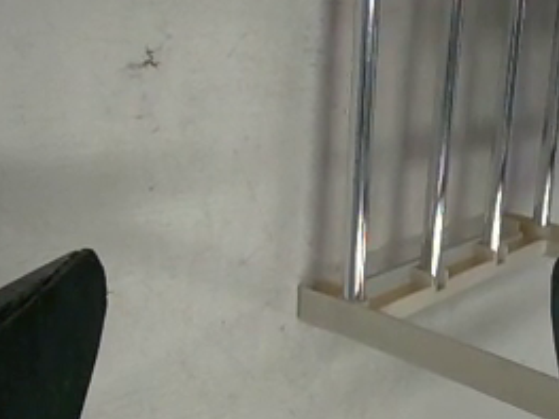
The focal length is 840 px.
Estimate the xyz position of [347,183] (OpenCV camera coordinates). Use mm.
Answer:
(32, -12, 382)

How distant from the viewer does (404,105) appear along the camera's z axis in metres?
0.401

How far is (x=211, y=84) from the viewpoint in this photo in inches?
12.25

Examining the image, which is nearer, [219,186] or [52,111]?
[52,111]

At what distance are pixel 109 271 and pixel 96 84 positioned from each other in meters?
0.066

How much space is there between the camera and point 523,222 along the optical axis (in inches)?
19.27

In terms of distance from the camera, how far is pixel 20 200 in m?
0.267

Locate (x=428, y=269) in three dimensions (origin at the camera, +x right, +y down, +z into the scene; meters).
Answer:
(0.073, 0.029, 0.407)

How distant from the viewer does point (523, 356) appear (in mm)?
569

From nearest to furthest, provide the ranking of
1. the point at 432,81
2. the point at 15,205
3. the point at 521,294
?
1. the point at 15,205
2. the point at 432,81
3. the point at 521,294

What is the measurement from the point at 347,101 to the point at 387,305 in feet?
0.304

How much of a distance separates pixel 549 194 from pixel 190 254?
249mm

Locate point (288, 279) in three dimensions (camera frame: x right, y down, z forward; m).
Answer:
(0.004, 0.030, 0.368)

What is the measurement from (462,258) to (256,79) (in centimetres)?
17.7

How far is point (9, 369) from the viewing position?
0.113 metres

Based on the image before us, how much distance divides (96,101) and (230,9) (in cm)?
6.5

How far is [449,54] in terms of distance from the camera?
1.281ft

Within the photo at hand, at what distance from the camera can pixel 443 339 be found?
327mm

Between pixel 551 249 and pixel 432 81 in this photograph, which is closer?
pixel 432 81

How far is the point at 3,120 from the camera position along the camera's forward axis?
0.257 metres

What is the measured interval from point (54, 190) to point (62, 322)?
149 millimetres

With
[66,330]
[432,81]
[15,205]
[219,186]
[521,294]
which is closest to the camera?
[66,330]

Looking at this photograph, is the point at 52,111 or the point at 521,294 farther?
the point at 521,294
